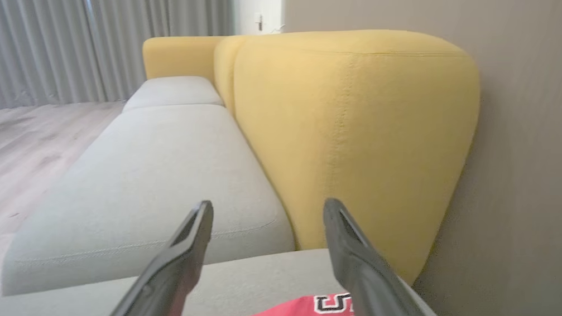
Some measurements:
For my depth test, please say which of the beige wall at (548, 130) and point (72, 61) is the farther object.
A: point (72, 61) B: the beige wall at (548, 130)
A
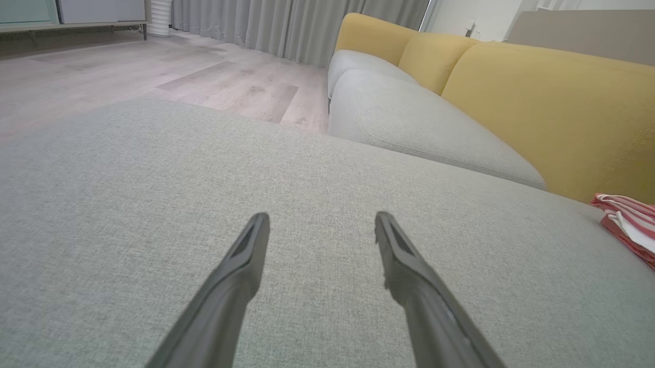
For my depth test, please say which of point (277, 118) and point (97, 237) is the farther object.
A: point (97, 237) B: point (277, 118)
B
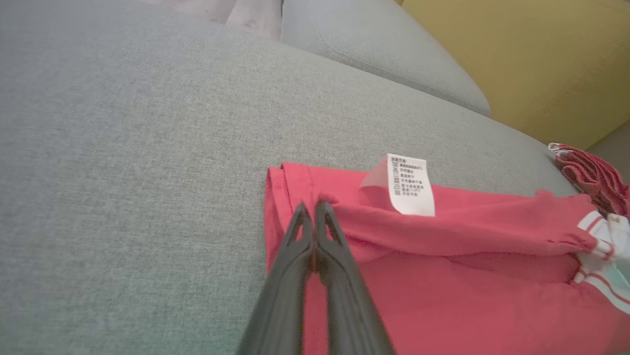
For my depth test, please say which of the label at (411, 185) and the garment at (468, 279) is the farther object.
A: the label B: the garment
B
